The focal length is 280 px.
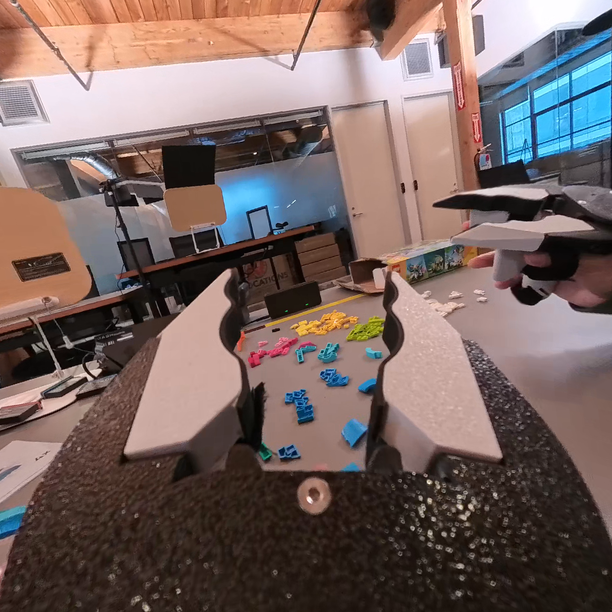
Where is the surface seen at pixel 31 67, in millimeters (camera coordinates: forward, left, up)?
(2892, 2813, 2462)

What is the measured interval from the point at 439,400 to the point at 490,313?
1.326 ft

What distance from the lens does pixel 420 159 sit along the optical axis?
444.3 centimetres

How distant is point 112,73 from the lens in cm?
313.1

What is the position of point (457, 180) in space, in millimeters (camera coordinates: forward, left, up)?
(4729, -2609, 2166)

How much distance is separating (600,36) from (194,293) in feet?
20.32

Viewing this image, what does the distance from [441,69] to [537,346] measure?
5671mm

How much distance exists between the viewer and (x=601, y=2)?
3215 mm

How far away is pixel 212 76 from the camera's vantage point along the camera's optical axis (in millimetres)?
3400

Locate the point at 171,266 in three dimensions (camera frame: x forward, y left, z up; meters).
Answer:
(1.689, 0.795, 0.243)

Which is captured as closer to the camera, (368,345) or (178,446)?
(178,446)

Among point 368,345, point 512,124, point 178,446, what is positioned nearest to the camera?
point 178,446

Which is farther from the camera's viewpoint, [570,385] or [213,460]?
[570,385]

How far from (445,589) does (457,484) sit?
1.8 cm

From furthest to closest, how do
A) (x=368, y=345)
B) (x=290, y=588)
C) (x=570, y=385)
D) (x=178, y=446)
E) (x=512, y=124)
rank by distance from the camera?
(x=512, y=124) → (x=368, y=345) → (x=570, y=385) → (x=178, y=446) → (x=290, y=588)

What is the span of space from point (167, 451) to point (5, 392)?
81.7cm

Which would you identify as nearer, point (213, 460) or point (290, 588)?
point (290, 588)

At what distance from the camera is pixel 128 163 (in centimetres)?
365.7

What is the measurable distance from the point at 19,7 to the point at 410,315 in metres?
3.59

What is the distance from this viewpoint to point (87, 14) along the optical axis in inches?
111.00

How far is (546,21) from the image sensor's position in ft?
10.54

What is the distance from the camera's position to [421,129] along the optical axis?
4.35 meters

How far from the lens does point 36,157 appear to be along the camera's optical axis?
3.19 meters
